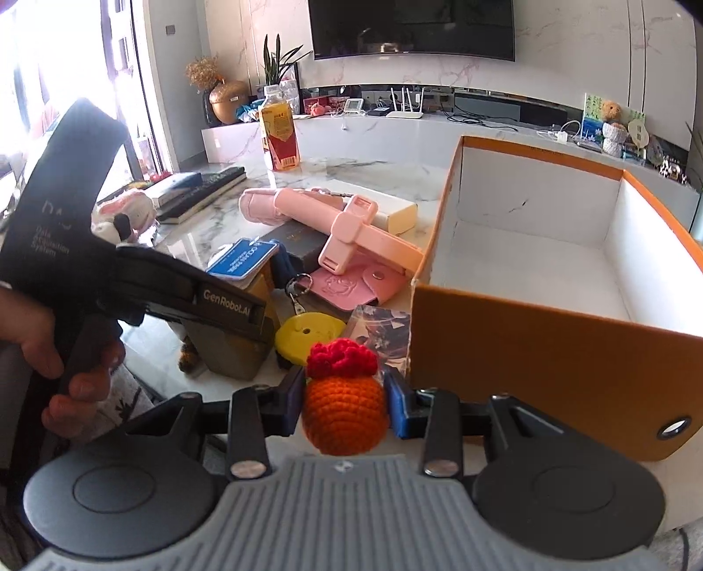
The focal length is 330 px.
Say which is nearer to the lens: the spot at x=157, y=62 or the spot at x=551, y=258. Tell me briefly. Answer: The spot at x=551, y=258.
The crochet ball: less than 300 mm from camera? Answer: Yes.
